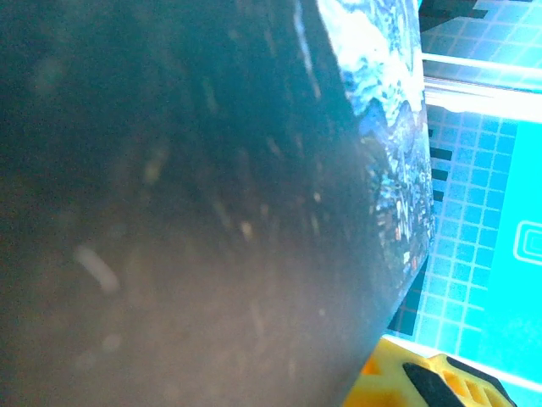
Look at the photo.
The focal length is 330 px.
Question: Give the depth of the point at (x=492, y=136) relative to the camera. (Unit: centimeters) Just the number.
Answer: 65.0

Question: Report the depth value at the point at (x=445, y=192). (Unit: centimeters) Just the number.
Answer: 64.8

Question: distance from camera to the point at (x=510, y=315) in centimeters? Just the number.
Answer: 58.9

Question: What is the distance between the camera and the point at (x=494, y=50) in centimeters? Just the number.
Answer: 54.9

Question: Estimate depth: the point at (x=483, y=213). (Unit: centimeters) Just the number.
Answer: 62.8

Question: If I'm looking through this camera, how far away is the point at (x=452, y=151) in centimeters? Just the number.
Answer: 65.9

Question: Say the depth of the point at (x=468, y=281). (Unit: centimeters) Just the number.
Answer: 61.0

